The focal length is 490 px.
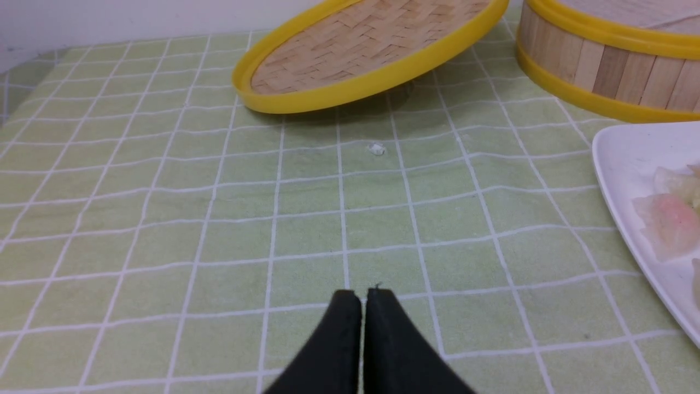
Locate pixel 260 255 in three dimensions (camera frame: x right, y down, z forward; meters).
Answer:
(-0.059, 0.033, 0.317)

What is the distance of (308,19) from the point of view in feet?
1.805

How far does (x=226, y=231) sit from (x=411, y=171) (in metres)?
0.141

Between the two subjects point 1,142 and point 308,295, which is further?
point 1,142

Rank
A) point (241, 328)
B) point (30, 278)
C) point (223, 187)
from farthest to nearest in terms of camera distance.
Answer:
1. point (223, 187)
2. point (30, 278)
3. point (241, 328)

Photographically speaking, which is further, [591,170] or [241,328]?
[591,170]

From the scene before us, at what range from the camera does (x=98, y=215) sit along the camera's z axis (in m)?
0.357

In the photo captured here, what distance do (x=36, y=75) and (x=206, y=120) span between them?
24.1cm

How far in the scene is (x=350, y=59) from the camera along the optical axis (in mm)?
477

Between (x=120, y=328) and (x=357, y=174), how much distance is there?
7.34 inches

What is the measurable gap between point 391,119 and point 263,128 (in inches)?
4.33

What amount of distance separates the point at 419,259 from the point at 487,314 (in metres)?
0.053

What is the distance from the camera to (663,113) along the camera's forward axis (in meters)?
0.377

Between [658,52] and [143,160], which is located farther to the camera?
[143,160]

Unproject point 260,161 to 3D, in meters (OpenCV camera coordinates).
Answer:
(-0.073, -0.033, 0.392)

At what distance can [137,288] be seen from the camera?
0.997ft

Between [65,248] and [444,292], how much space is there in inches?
9.94

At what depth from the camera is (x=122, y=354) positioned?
0.270m

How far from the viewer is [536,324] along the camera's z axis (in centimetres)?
26.5

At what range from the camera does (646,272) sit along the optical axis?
0.857ft

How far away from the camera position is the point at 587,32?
37.8cm

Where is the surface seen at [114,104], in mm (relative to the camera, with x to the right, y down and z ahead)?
(-229, -95, 477)

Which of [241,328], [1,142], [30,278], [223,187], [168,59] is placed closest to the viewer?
[241,328]
